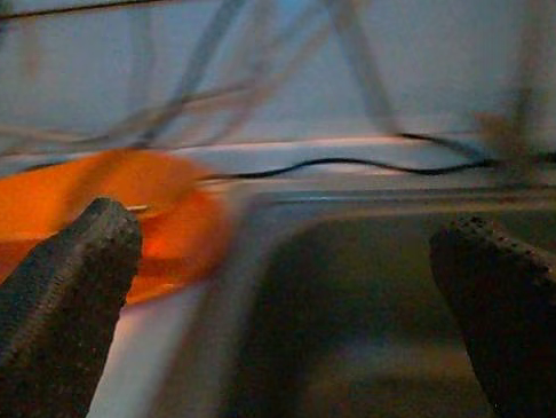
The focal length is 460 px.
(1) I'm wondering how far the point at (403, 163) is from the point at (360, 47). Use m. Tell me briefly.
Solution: About 0.128 m.
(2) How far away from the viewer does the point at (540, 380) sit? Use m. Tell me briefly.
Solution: Its depth is about 0.072 m.
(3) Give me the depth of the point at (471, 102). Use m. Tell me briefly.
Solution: Looks like 0.461 m.
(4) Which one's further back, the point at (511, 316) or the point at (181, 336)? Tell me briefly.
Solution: It would be the point at (181, 336).
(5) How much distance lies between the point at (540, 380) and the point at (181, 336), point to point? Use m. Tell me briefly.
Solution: roughly 0.224 m
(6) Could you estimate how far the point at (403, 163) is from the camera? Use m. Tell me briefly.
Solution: The camera is 0.486 m from the point at (403, 163).
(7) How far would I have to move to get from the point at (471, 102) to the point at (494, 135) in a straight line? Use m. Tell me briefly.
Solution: roughly 0.077 m
